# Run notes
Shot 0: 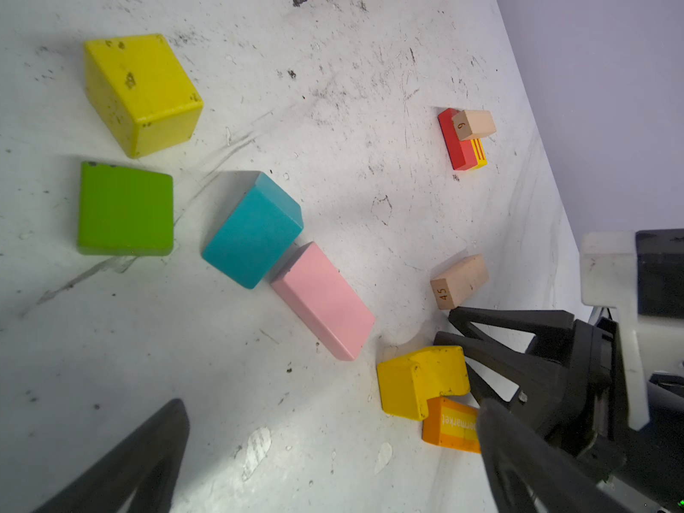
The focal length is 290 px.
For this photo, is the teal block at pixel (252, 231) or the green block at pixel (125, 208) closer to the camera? the green block
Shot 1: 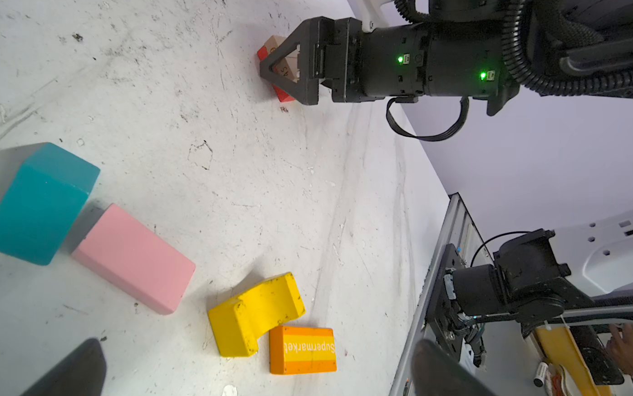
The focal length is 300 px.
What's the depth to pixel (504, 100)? 258mm
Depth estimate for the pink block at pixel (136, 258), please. 152mm
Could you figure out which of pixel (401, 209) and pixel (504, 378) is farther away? pixel (504, 378)
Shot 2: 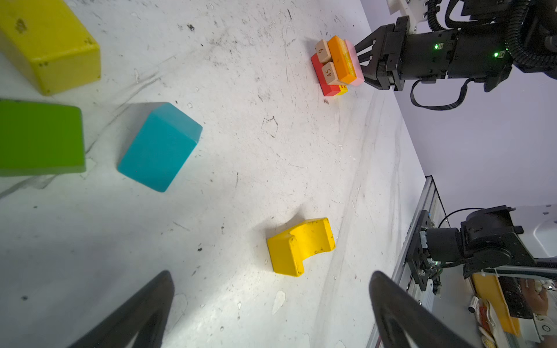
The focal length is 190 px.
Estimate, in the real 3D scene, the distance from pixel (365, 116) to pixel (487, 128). 428mm
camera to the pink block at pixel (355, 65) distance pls 289mm
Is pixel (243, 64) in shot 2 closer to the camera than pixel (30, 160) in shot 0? no
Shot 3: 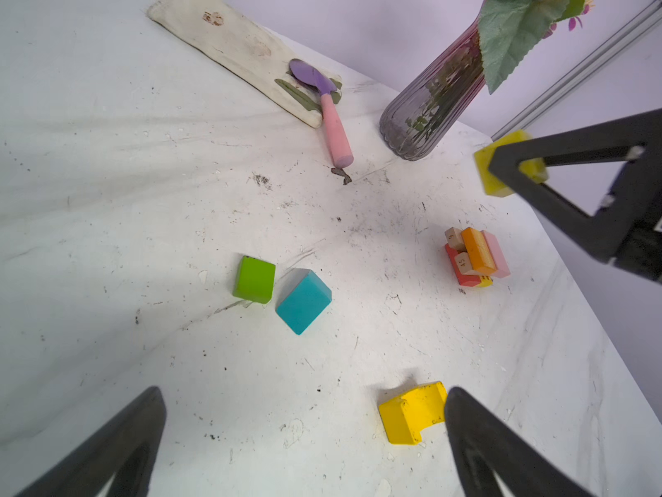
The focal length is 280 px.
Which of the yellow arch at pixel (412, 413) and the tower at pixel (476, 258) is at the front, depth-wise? the yellow arch
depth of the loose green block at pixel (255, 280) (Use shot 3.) 226mm
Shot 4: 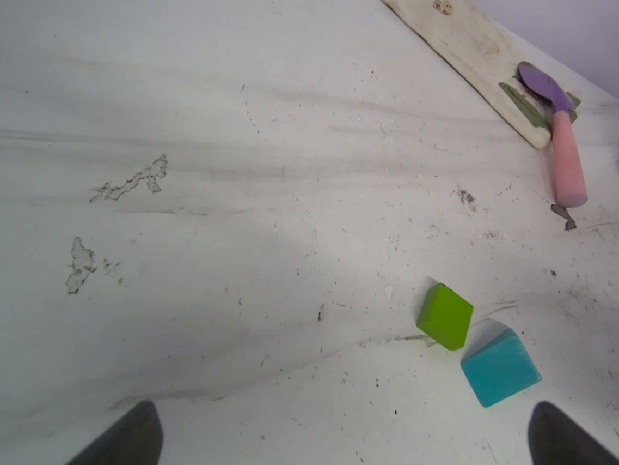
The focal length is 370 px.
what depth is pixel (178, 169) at 240mm
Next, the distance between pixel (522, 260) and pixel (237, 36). 296mm
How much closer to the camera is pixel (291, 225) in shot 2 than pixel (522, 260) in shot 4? 100mm
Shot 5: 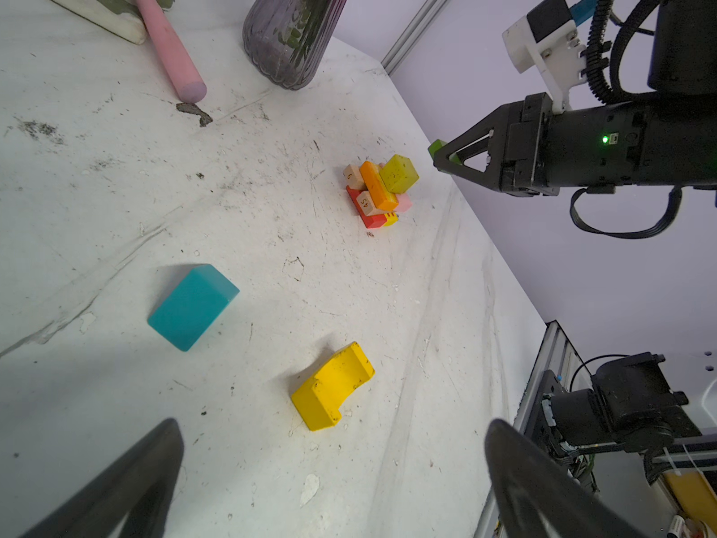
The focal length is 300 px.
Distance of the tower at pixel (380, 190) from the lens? 358mm
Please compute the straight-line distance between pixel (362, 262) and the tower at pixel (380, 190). 82mm
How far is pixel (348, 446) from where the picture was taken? 231mm
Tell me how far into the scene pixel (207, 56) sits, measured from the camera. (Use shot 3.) 338mm
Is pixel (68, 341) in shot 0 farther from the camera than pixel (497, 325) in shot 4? no
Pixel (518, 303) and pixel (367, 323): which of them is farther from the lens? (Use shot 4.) pixel (518, 303)
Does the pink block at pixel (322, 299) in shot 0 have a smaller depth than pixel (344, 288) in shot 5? yes
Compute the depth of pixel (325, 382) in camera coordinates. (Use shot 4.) 213mm
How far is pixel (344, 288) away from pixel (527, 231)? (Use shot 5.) 573mm
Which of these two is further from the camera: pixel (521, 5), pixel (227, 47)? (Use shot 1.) pixel (227, 47)
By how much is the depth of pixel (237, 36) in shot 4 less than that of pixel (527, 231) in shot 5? 408mm
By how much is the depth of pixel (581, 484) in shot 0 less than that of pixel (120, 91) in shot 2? 65mm
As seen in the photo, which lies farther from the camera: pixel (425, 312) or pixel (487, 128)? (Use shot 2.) pixel (487, 128)
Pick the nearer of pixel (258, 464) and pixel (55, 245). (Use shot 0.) pixel (55, 245)
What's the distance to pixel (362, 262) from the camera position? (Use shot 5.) 346mm
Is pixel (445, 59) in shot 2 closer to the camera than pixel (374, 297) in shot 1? yes
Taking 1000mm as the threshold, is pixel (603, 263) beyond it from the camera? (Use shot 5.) no
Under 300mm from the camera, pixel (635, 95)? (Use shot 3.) no
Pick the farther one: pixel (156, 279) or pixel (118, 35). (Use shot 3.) pixel (118, 35)
